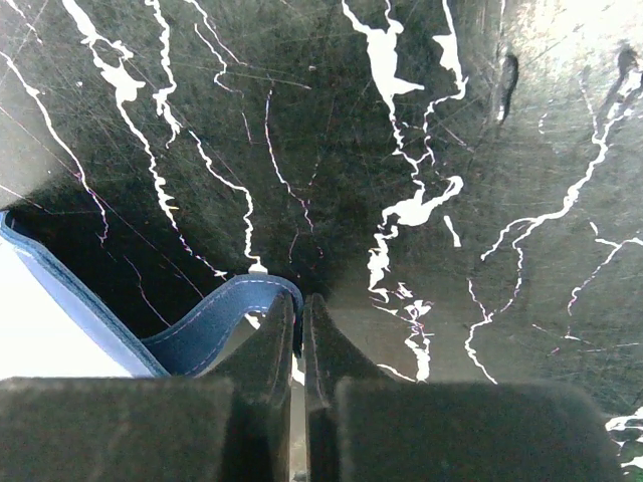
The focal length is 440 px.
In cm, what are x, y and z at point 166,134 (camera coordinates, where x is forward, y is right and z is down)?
(11.5, -4.2, -2.9)

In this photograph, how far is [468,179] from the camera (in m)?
0.106

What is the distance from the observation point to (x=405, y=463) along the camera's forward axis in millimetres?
30

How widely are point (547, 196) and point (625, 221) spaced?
20 mm

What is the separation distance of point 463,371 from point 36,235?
0.543ft

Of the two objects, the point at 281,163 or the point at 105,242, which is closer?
the point at 281,163

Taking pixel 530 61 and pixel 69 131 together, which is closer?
pixel 530 61

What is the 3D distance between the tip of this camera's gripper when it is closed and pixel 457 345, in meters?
0.056

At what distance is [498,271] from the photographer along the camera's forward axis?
0.124 meters

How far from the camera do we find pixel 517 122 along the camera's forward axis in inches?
3.73

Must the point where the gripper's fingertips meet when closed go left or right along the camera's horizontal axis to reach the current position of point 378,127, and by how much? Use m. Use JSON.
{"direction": "right", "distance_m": 0.021}

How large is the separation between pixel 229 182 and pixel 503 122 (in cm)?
7.1

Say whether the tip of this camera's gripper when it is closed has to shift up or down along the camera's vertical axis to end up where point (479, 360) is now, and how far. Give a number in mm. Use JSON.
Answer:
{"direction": "down", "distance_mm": 21}

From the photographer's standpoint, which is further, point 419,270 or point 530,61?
point 419,270

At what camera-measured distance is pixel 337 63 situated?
94 mm

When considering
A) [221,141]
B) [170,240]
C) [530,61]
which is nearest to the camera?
[530,61]

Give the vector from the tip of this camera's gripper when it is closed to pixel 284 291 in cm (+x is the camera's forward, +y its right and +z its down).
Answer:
(-0.4, -0.5, -0.4)

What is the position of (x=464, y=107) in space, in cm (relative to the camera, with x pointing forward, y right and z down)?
(9.5, 3.1, -2.9)

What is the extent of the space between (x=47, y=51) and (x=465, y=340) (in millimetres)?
148

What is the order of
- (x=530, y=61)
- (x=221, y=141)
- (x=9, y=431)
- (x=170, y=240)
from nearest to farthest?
(x=9, y=431) < (x=530, y=61) < (x=221, y=141) < (x=170, y=240)

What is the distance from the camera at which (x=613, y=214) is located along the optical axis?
0.105 meters

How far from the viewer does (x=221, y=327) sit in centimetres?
15.7

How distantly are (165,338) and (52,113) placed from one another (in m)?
0.087

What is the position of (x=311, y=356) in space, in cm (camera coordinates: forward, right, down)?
(9.1, -0.2, 2.4)

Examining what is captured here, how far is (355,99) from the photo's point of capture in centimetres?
9.9

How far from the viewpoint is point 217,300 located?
15.6 centimetres
